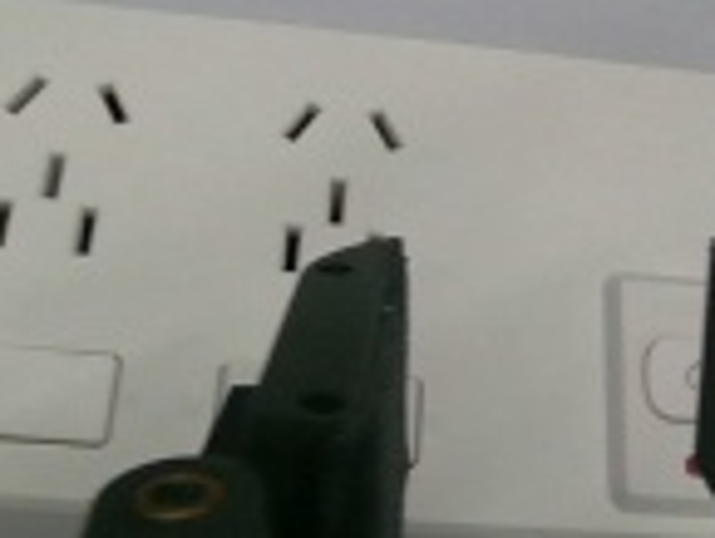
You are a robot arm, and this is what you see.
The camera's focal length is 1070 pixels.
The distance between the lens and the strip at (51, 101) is 180 mm.
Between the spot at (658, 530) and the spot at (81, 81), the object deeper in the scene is the spot at (81, 81).
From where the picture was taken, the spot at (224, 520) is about 71 mm away.
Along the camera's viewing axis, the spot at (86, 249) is 171 mm out.
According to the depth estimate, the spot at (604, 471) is 156 mm from the camera.
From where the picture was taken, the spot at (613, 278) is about 169 mm away.
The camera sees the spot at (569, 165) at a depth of 178 mm.
